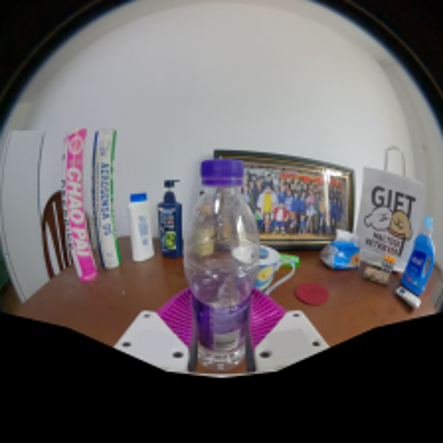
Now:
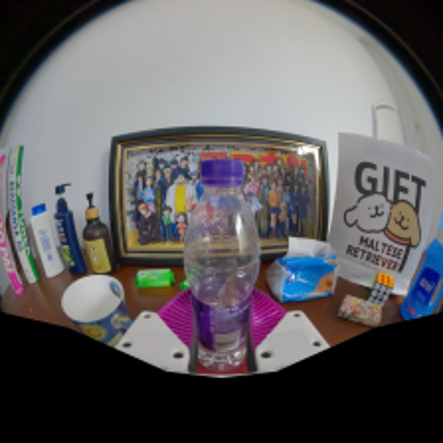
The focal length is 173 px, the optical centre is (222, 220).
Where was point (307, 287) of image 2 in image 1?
[345, 261]
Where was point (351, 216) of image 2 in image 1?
[368, 220]
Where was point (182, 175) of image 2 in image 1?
[269, 186]
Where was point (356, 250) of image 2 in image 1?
[371, 241]
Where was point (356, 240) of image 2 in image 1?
[371, 235]
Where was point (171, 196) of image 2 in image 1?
[260, 201]
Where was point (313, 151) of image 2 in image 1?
[345, 175]
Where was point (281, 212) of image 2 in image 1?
[326, 217]
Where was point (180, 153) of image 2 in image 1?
[266, 171]
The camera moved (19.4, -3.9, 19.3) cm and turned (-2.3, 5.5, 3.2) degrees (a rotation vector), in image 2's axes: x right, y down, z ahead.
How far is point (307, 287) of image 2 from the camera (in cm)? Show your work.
Same point in image 1: (345, 261)
Lens distortion: too large to triangulate
Estimated depth ≈ 28.5 cm
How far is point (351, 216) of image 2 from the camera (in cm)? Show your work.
Same point in image 1: (368, 220)
Lens distortion: too large to triangulate
Estimated depth ≈ 31.1 cm
